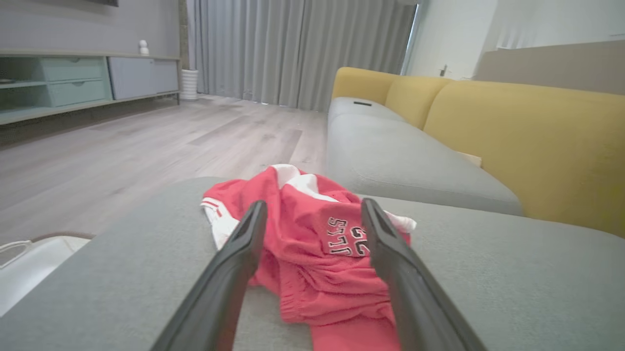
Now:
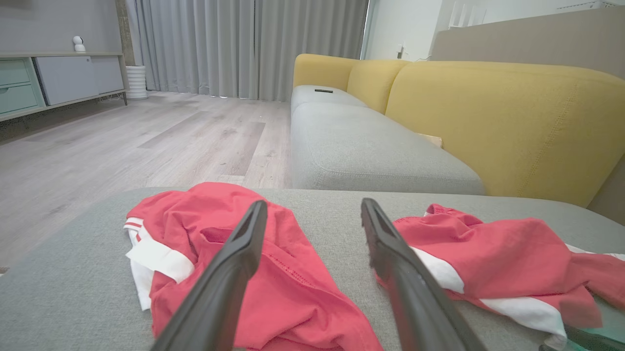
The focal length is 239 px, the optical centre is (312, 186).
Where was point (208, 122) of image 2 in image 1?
[250, 126]
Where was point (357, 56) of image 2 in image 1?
[398, 72]
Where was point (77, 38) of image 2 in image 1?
[143, 42]
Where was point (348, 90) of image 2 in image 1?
[387, 105]
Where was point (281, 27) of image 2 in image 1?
[325, 40]
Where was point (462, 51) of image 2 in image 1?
[509, 73]
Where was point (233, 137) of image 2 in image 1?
[272, 141]
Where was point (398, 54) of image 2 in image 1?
[441, 72]
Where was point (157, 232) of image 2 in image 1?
[234, 210]
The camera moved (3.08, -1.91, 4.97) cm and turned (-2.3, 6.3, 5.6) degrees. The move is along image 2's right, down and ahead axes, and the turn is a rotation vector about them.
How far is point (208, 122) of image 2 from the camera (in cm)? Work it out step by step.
Same point in image 1: (250, 126)
Lens distortion: small
Corrected for the turn = (250, 126) rotated by (2.3, -6.3, -5.6) degrees = (214, 121)
Shift in x = 214 - 208 = 6 px, too small to triangulate
Depth: about 214.3 cm
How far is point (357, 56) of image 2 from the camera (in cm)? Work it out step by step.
Same point in image 1: (398, 72)
Lens distortion: small
Corrected for the turn = (398, 72) rotated by (2.3, -6.3, -5.6) degrees = (359, 57)
Shift in x = 359 - 357 = 2 px, too small to triangulate
Depth: about 339.2 cm
